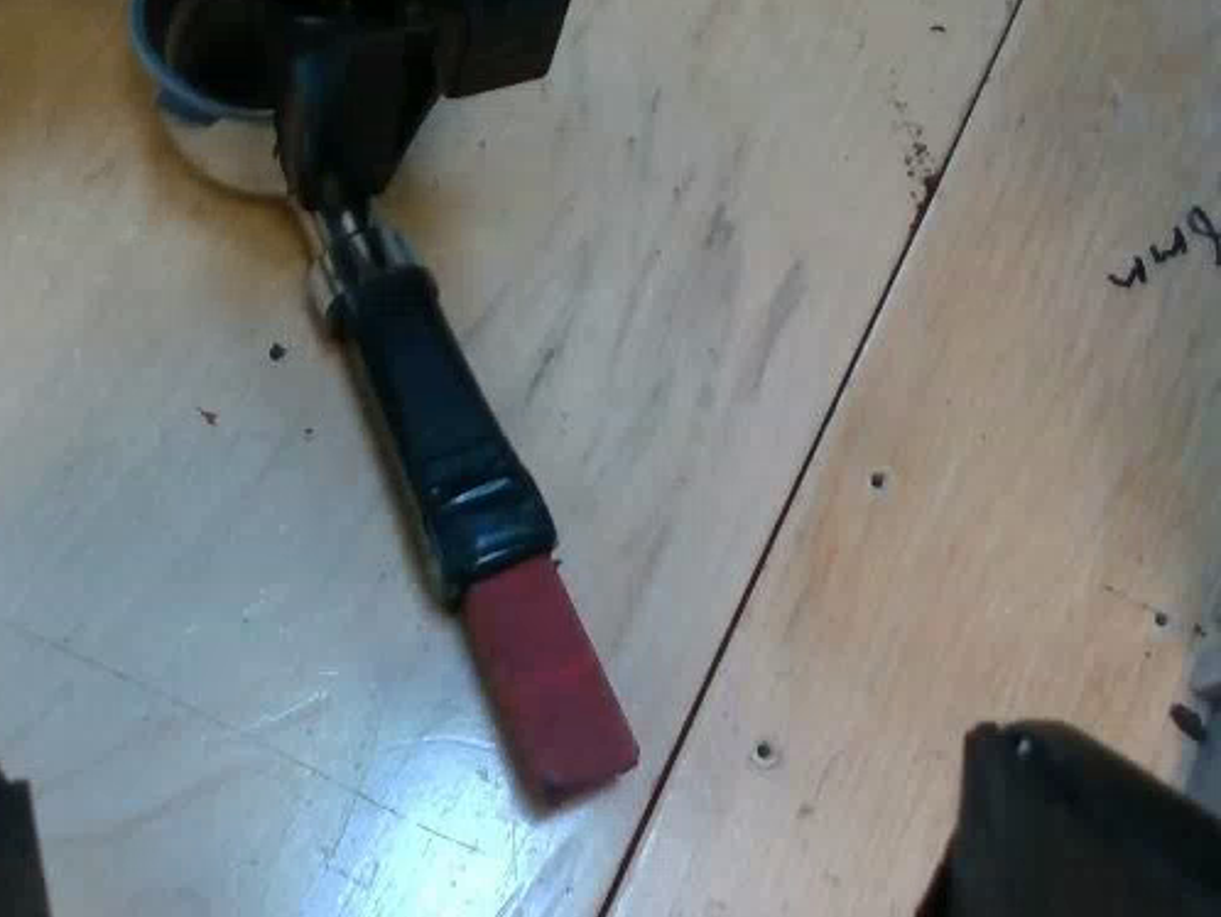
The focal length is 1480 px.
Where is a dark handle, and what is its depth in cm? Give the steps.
Position in the image: (489, 523)
Edges: (384, 276), (502, 570)
Apparent size = √((502 - 384)² + (570 - 276)²) = 317 px
True size ≈ 7.0 cm
Distance = focal length · true size / apparent size = 1480 · 7.0 / 317 = 32.7 cm
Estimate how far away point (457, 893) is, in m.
0.301
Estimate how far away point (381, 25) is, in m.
0.268
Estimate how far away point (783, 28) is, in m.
0.383
